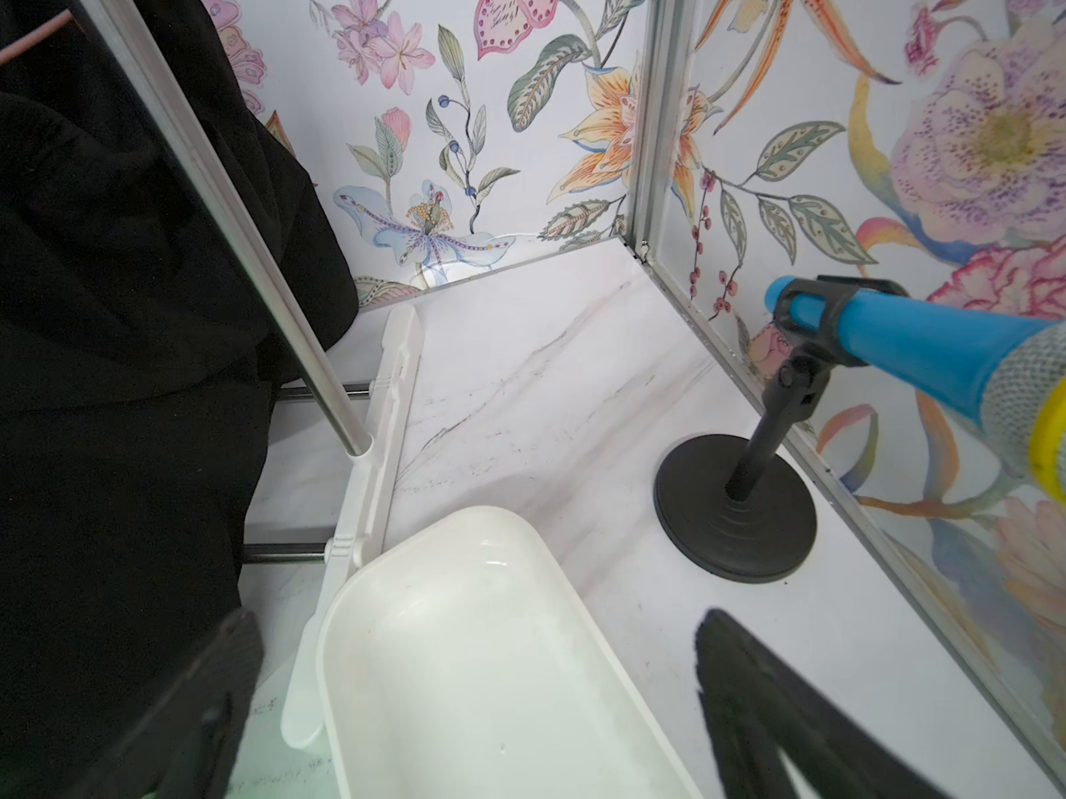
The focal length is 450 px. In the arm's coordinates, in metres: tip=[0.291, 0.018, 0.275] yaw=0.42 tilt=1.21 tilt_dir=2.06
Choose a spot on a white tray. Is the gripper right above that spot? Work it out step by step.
White tray: at (478, 692)
Where the gripper would land: (545, 762)
Gap right in the image ≈ -0.043 m
Gap up in the image ≈ 0.037 m
Image right, in the arm's axes = (cos(yaw), sin(yaw)) = (cos(0.42), sin(0.42)) = (0.913, 0.408)
Image up, in the arm's axes = (-sin(yaw), cos(yaw)) = (-0.408, 0.913)
Move = gap right * image right + gap up * image up = -0.043 * (0.913, 0.408) + 0.037 * (-0.408, 0.913) = (-0.054, 0.016) m
Goal = tip + move = (0.291, 0.018) + (-0.054, 0.016) = (0.237, 0.034) m
Length of the move = sqrt((-0.054)^2 + 0.016^2) = 0.056 m
Lined up (within 0.02 m)? 0.056 >= 0.02, so no
